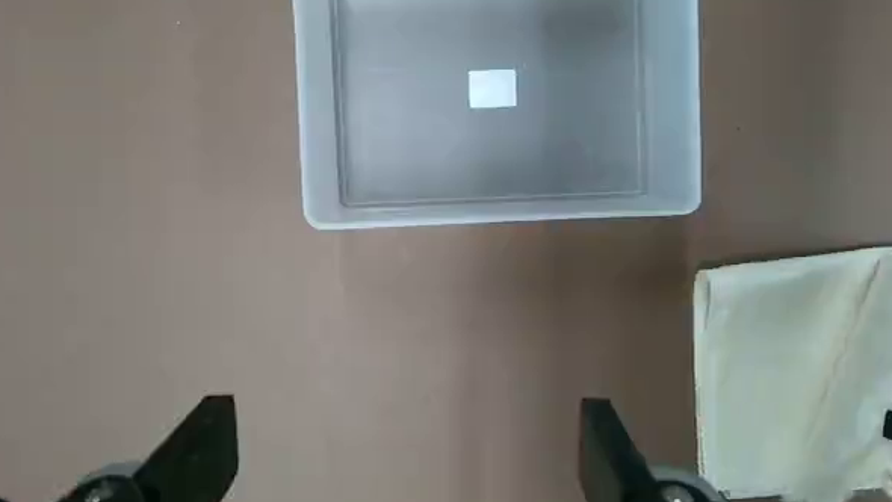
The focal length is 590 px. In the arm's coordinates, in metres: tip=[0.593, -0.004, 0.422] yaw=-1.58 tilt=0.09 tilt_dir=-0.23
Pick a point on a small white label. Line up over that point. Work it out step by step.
Small white label: at (492, 86)
Going straight down, the gripper lands at: (433, 252)
Error right in the image ≈ 0.059 m
Error up in the image ≈ 0.160 m
Image right, in the arm's axes = (cos(yaw), sin(yaw)) = (cos(-1.58), sin(-1.58)) = (-0.009, -1.000)
Image up, in the arm's axes = (-sin(yaw), cos(yaw)) = (1.000, -0.009)
Move = error right * image right + error up * image up = 0.059 * (-0.009, -1.000) + 0.160 * (1.000, -0.009) = (0.159, -0.060) m
Goal = tip + move = (0.593, -0.004) + (0.159, -0.060) = (0.752, -0.064) m
Length of the move = sqrt(0.159^2 + (-0.060)^2) = 0.170 m
Lined up before the move (within 0.02 m)? 0.170 >= 0.02, so no
